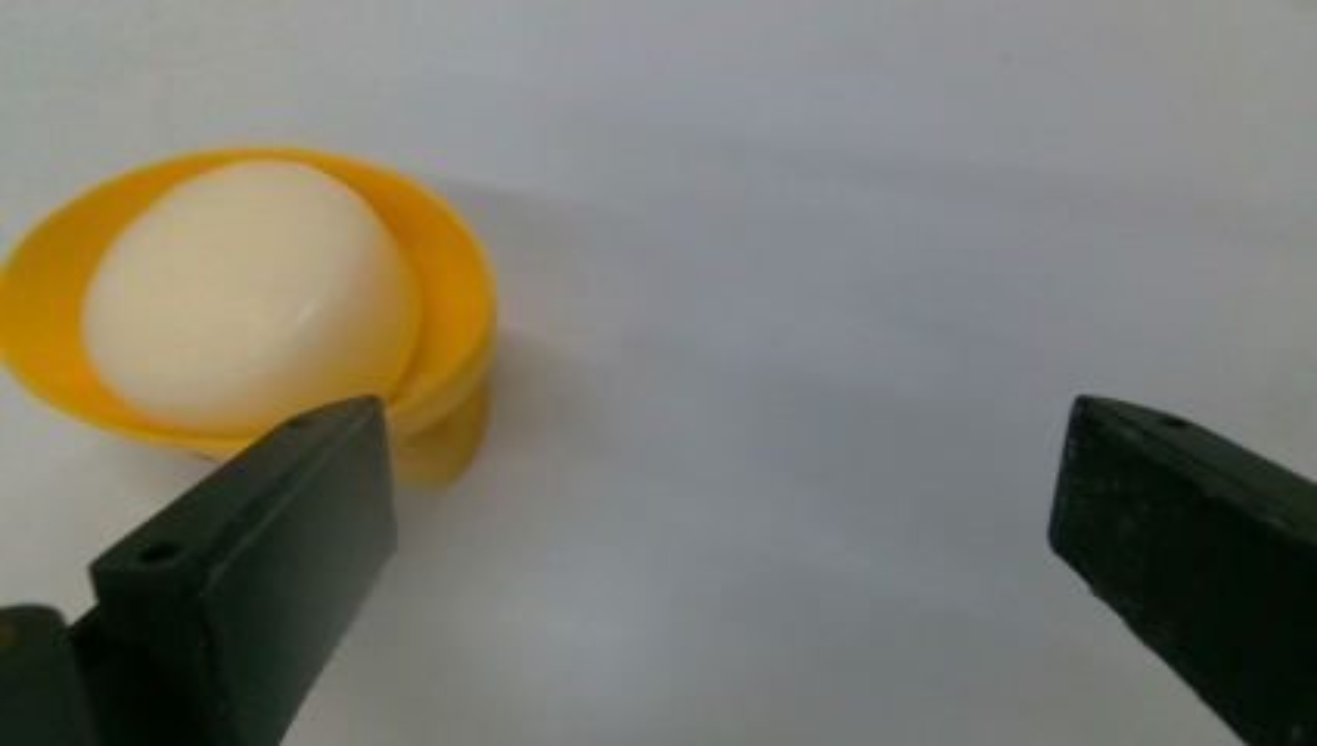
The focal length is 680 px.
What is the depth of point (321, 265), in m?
0.14
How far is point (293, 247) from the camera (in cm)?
14.1
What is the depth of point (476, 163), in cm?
22.9
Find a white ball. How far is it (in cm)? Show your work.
Pixel: (253, 303)
Edge pixels: (84, 348), (396, 251)
Span in the image = √((396 − 84)² + (348 − 251)²) = 327 px
True span ≈ 6.6 cm
Depth = focal length × true span / span in the image = 680 × 6.6 / 327 = 13.7 cm
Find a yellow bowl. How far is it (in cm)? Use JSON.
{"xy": [436, 399], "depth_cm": 14.9}
